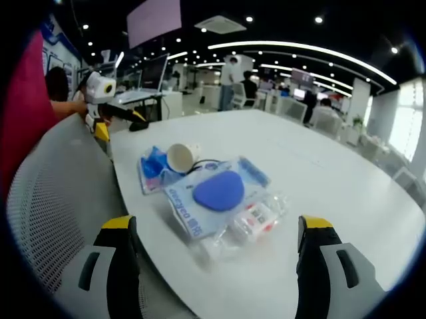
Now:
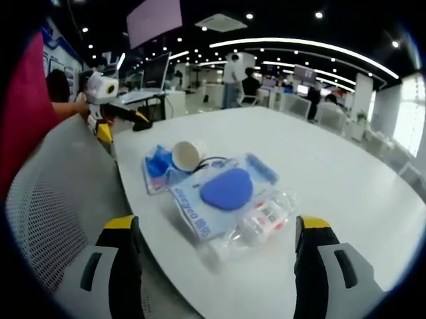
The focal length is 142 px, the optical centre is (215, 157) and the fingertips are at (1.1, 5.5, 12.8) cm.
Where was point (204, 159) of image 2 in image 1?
[198, 161]
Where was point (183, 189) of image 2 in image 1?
[177, 190]
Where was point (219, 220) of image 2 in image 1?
[210, 220]
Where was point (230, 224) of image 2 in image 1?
[221, 224]
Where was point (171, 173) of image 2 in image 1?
[165, 174]
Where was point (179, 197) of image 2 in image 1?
[173, 197]
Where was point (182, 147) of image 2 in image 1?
[176, 149]
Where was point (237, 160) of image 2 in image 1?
[230, 163]
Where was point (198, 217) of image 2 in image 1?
[190, 217]
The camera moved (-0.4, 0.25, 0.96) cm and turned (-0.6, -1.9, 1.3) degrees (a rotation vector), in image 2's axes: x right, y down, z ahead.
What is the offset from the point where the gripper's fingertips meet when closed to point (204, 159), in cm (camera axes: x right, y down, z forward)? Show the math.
In image 1: (198, 161)
Lens distortion: small
With the camera's turn undone = (198, 161) rotated by (0.6, 1.9, -1.3) degrees = (203, 160)
Disparity in x = 203 - 204 = -1 px, too small to triangulate
Depth ≈ 35.0 cm
Right of the camera ≈ -2.8 cm
Down from the camera ≈ 0.7 cm
From the fingertips = (right, down, depth) - fingertips = (-2.8, 0.7, 35.0) - (1.1, 5.5, 12.8) = (-3.9, -4.8, 22.2) cm
If I closed now, would that point be between the fingertips? no
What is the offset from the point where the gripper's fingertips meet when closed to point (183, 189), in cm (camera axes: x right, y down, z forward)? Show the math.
In image 1: (177, 190)
Lens distortion: small
With the camera's turn undone = (177, 190) rotated by (0.6, 1.9, -1.3) degrees = (183, 189)
Disparity in x = 183 - 183 = 0 px, too small to triangulate
Depth ≈ 23.2 cm
Right of the camera ≈ -5.5 cm
Down from the camera ≈ 5.6 cm
From the fingertips = (right, down, depth) - fingertips = (-5.5, 5.6, 23.2) - (1.1, 5.5, 12.8) = (-6.6, 0.1, 10.4) cm
If I closed now, would that point be between the fingertips? no
